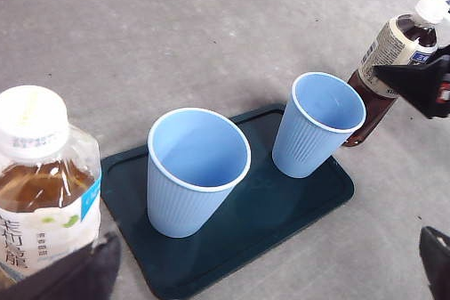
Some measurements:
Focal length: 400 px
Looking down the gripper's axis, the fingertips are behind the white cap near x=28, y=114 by 2.7 inches.
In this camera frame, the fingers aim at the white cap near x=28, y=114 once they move up.
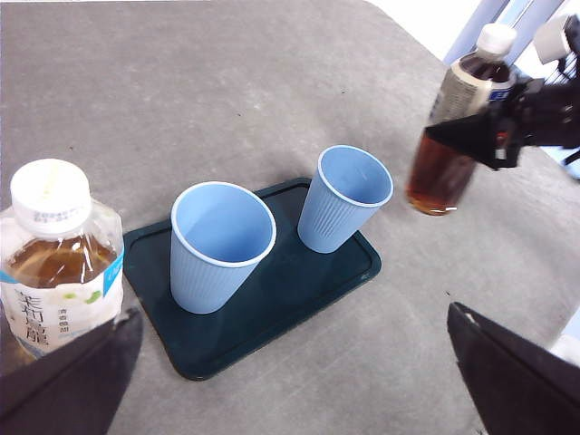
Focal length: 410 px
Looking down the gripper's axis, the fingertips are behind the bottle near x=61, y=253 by 2.8 inches.
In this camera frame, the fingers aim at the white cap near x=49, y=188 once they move up.
